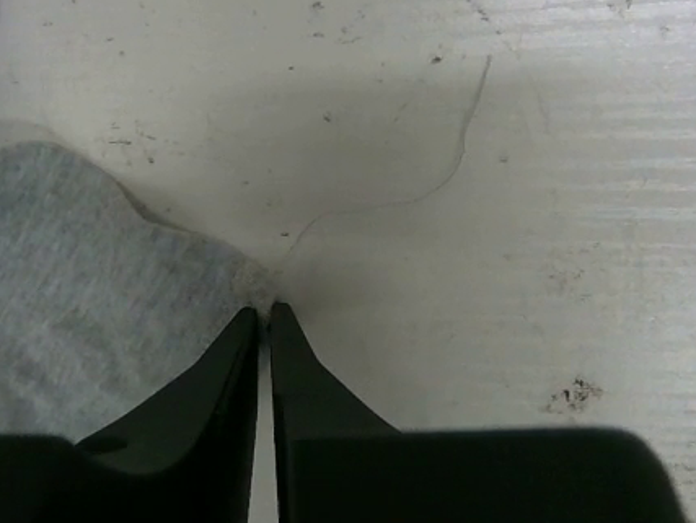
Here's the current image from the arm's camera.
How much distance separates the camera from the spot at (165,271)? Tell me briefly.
That's 14.7 centimeters.
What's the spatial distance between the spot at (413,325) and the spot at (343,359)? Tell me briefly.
It's about 1.9 centimeters.
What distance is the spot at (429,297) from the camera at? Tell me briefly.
Around 14.0 centimeters.
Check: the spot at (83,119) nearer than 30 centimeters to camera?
Yes.
